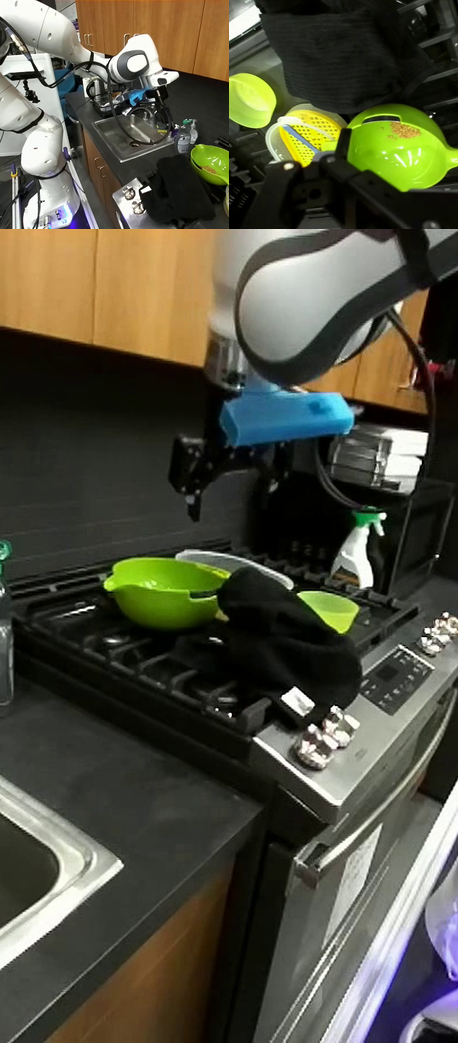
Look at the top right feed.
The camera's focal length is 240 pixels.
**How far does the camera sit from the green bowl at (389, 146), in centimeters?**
About 48.7 cm

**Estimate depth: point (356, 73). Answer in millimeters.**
About 263 mm

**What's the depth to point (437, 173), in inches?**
About 15.4 in

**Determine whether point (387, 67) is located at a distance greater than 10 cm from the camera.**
Yes

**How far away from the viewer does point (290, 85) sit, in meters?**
About 0.389 m

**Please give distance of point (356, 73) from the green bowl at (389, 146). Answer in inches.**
About 10.4 in

